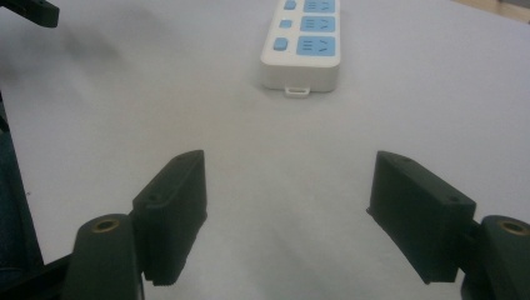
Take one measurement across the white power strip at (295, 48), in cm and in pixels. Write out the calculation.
Real span ≈ 6.9 cm
Edge pixels: (264, 48), (339, 48)
Span in pixels = 339 - 264 = 75 px
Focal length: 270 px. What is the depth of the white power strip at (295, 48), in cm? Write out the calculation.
Depth = focal length × real span / span in pixels = 270 × 6.9 / 75 = 24.8 cm
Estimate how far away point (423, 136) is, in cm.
21.5
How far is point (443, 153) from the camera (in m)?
0.205
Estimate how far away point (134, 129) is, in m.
0.238
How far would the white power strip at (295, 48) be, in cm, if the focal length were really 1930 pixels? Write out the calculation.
Depth = focal length × real span / span in pixels = 1930 × 6.9 / 75 = 177.6 cm
